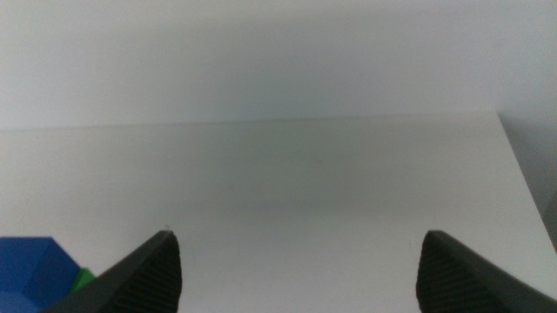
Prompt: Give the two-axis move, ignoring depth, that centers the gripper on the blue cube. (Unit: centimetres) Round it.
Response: 20 centimetres left and 13 centimetres down should do it.

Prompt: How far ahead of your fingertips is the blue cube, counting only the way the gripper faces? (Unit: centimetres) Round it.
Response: 17 centimetres in the pointing direction.

